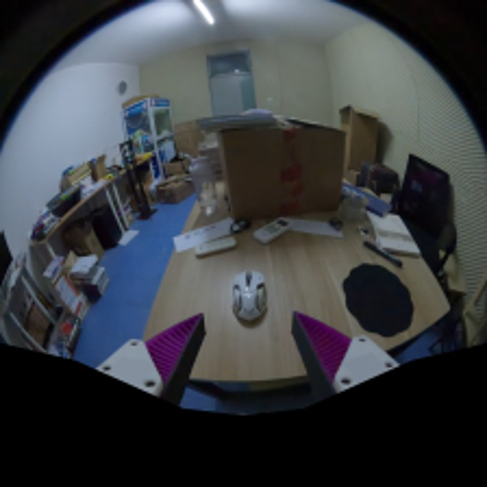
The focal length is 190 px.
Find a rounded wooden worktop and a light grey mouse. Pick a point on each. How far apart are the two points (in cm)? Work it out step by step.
Rounded wooden worktop: at (305, 279), depth ~ 42.5 cm
Light grey mouse: at (251, 294), depth ~ 35.8 cm
Offset in the image plane ~ 13.1 cm
Depth offset = 42.5 - 35.8 = 6.7 cm
Total distance = sqrt(offset in the image plane**2 + depth offset**2) = sqrt(13.1**2 + 6.7**2) = 14.7 cm
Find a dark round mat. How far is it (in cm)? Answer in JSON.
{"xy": [381, 296], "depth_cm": 34.3}
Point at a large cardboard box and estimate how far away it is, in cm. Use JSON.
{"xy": [281, 168], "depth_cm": 55.2}
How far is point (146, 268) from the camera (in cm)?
161.0
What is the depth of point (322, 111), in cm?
291.2
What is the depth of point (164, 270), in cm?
157.5
